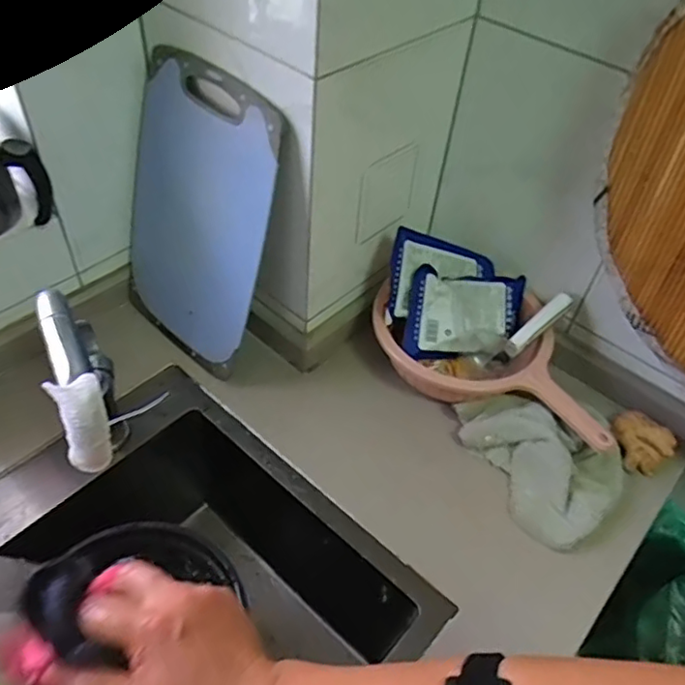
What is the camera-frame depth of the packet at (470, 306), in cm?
75.8
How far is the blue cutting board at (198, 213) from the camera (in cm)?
70.2
